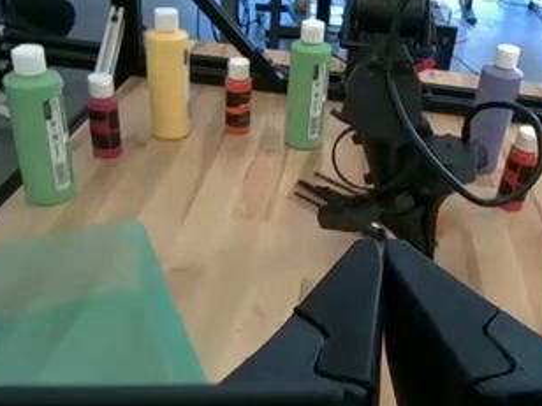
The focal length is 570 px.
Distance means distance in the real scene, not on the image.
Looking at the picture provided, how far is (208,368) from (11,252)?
0.183m

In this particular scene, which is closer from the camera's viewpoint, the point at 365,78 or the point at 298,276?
the point at 365,78

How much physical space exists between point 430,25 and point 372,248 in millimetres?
428

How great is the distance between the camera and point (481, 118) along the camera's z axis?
2.244ft

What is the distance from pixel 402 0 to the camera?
455mm

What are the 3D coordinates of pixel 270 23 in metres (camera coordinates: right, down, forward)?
(0.003, -0.979, 3.097)

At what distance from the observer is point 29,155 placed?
59.6cm

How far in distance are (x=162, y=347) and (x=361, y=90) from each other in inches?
10.04

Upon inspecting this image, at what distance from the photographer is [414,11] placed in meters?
0.467

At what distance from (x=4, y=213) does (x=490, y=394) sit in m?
0.627

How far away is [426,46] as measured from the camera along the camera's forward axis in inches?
18.49

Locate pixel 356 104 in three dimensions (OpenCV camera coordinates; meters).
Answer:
(0.066, -0.076, 0.432)

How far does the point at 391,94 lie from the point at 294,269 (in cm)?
21.1

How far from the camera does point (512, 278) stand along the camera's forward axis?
1.815ft

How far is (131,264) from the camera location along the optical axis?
1.686 ft

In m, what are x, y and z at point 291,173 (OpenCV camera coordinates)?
(0.027, -0.037, 0.699)

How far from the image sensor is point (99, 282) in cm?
51.7

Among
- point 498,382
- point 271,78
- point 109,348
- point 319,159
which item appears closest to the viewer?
point 498,382

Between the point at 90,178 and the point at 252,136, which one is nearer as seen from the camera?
the point at 90,178

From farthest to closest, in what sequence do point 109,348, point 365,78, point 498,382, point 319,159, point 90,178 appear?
point 319,159 → point 90,178 → point 109,348 → point 365,78 → point 498,382

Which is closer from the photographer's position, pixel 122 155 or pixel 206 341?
pixel 206 341

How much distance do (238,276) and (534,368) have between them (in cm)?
49.2

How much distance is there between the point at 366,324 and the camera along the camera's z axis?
71 mm
